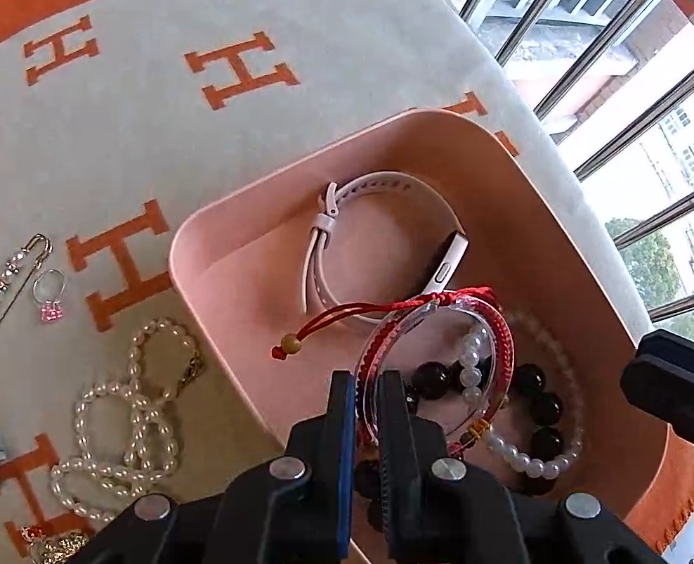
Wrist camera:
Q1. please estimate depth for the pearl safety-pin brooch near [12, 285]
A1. From the viewpoint of this photo, the pearl safety-pin brooch near [12, 285] is 5.8in away.

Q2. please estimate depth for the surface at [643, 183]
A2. From the viewpoint of this photo, the surface at [643, 183] is 40.3in away.

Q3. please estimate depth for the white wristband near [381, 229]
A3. From the viewpoint of this photo, the white wristband near [381, 229] is 7.2in away.

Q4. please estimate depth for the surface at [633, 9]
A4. From the viewpoint of this photo, the surface at [633, 9] is 14.2in away.

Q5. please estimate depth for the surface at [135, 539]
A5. From the viewpoint of this photo, the surface at [135, 539] is 2.3in away.

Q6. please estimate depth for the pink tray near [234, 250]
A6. From the viewpoint of this photo, the pink tray near [234, 250] is 6.6in away.

